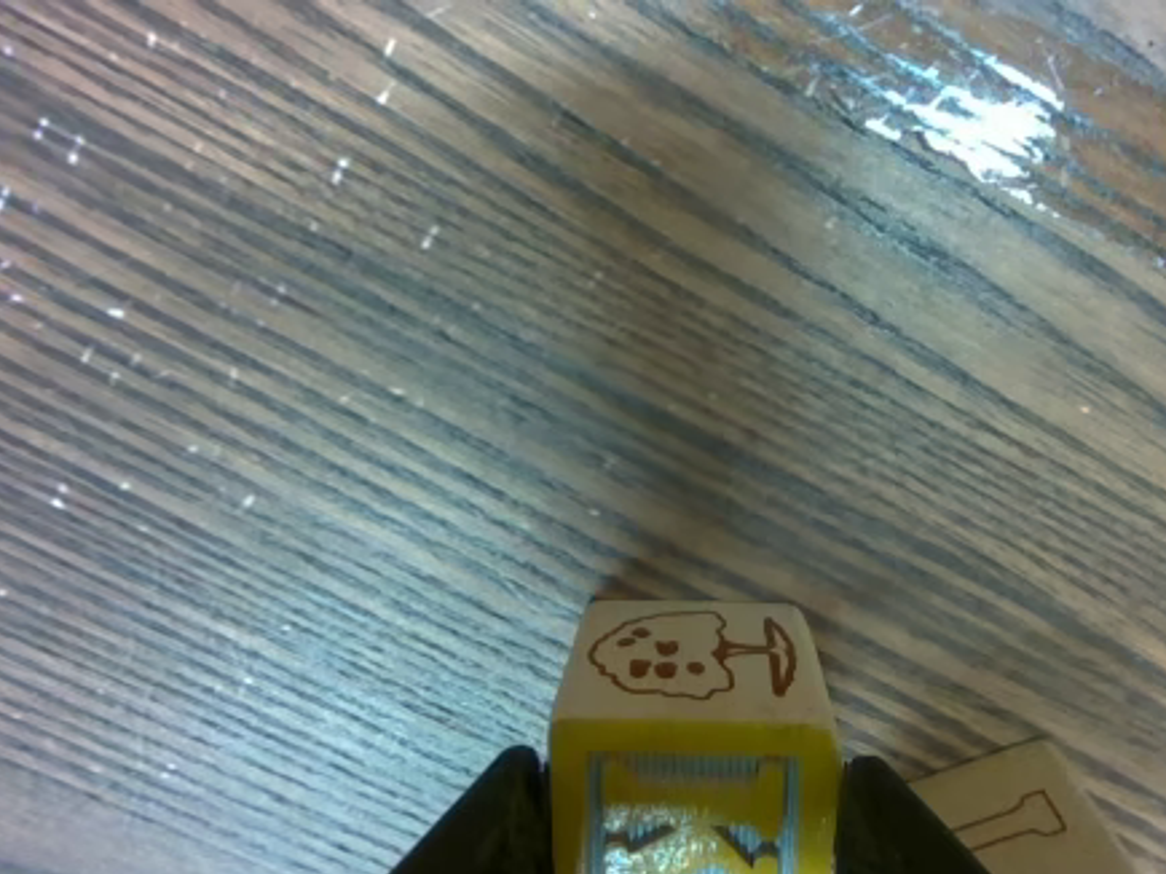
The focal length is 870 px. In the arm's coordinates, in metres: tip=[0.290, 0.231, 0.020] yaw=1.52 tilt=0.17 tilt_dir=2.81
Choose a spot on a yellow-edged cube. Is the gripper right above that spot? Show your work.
Yellow-edged cube: pixel (698, 762)
Where the gripper would land: (714, 798)
Gap right in the image ≈ -0.001 m
Gap up in the image ≈ 0.007 m
Image right, in the arm's axes = (cos(yaw), sin(yaw)) = (cos(1.52), sin(1.52)) = (0.051, 0.999)
Image up, in the arm's axes = (-sin(yaw), cos(yaw)) = (-0.999, 0.051)
Move = gap right × image right + gap up × image up = -0.001 × (0.051, 0.999) + 0.007 × (-0.999, 0.051) = (-0.007, -0.001) m
Goal = tip + move = (0.290, 0.231) + (-0.007, -0.001) = (0.283, 0.230) m
Distance to move = √((-0.007)² + (-0.001)²) = 0.007 m
Lined up (within 0.02 m)? 0.007 < 0.02, so yes
